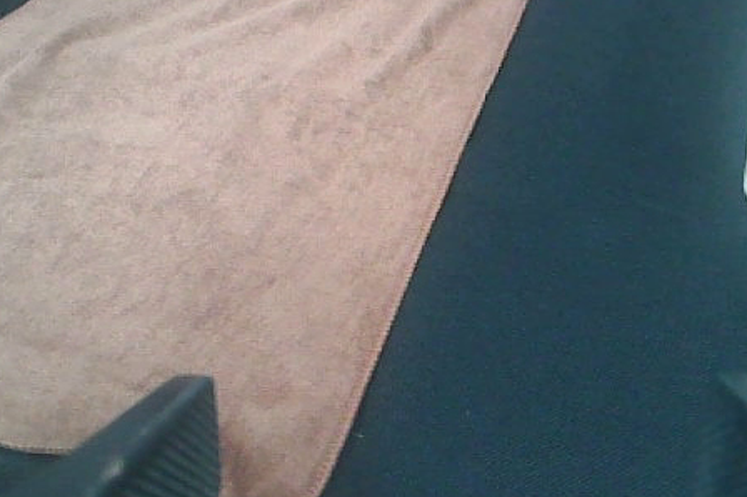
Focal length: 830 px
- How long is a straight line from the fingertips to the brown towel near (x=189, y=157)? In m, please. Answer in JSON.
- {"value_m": 0.405}
